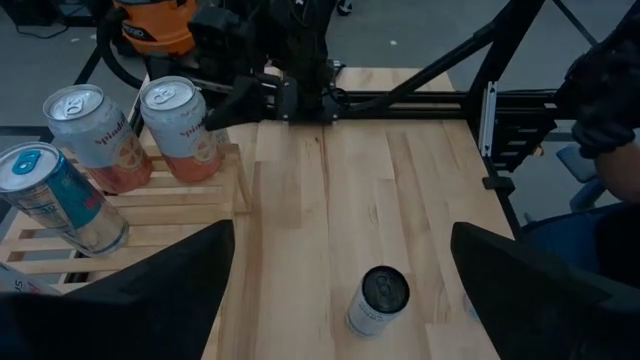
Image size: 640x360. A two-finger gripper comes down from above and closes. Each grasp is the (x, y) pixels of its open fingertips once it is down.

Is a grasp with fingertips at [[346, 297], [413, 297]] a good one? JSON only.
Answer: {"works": true}

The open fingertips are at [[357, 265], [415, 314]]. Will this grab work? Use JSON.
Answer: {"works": true}

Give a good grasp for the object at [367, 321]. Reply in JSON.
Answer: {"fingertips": [[353, 276], [407, 318]]}

